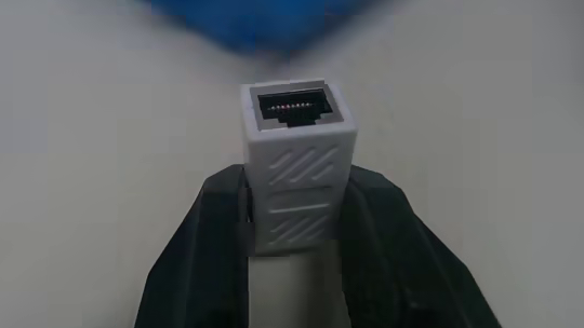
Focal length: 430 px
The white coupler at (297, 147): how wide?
2.0 centimetres
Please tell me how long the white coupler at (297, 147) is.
3.7 centimetres
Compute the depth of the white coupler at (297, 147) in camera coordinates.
7.8 centimetres
